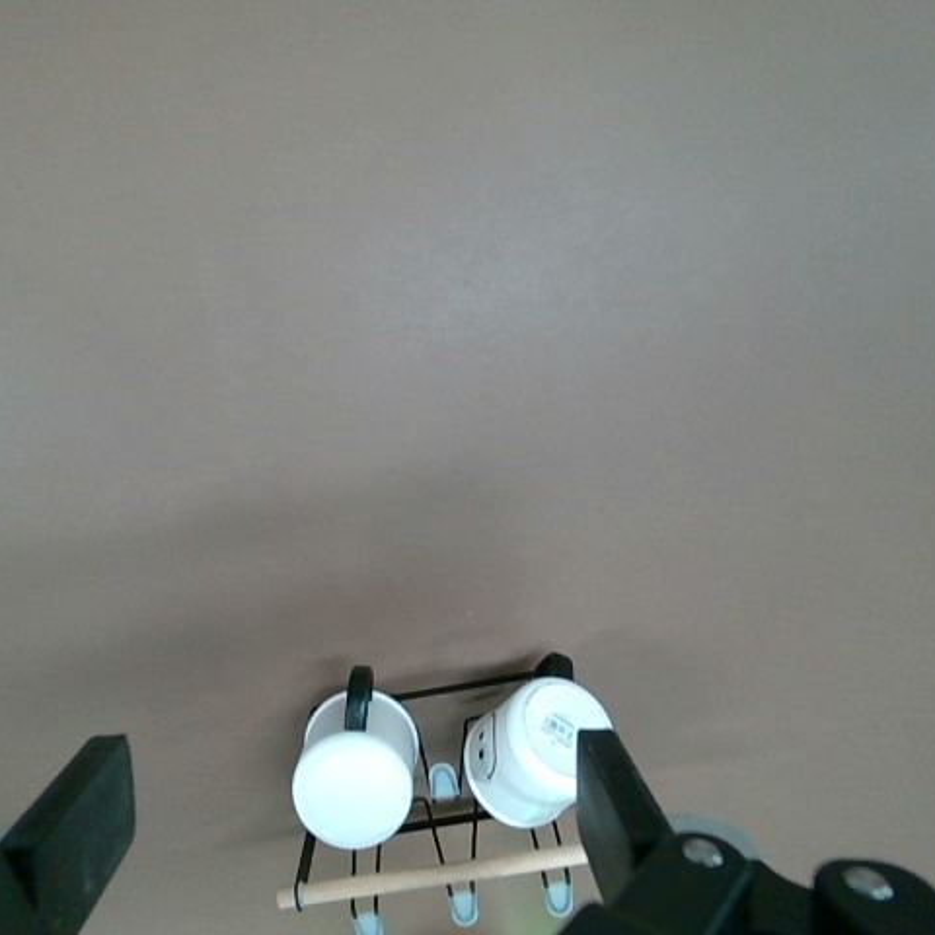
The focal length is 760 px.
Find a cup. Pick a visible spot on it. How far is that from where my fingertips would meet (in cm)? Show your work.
Where the fingertips would meet: at (356, 745), depth: about 16.4 cm
Cup: at (359, 750), depth: about 54.4 cm
Forward = object depth - fingertip depth = 54.4 - 16.4 = 38.0 cm
Right of the fingertips: about -2.3 cm
Down from the fingertips: about 14.3 cm
Distance = sqrt(forward^2 + right^2 + down^2) = sqrt(38.0^2 + (-2.3)^2 + 14.3^2) = 40.7 cm
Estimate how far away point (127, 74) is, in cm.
60.9
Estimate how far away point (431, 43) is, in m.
0.60
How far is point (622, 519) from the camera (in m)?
0.66
